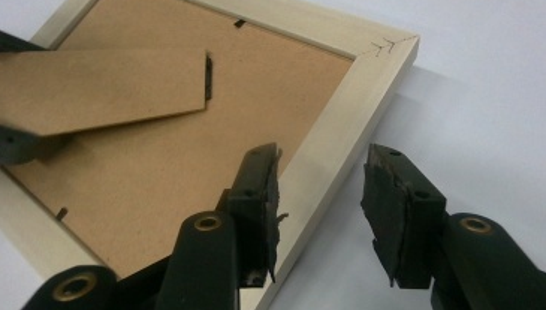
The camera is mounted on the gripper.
<question>I'm wondering how far the point at (519,183) is from the point at (240,41).
[A] 25.8 centimeters
[B] 39.4 centimeters
[C] 16.9 centimeters</question>
<answer>C</answer>
<question>Which has more distance from the camera: the point at (442,306) or the point at (27,177)?
[A] the point at (442,306)
[B] the point at (27,177)</question>
<answer>B</answer>
<question>Distance of the point at (14,86) from the lens?
[A] 34.7 centimeters
[B] 65.6 centimeters
[C] 9.7 centimeters
[D] 18.4 centimeters</question>
<answer>D</answer>
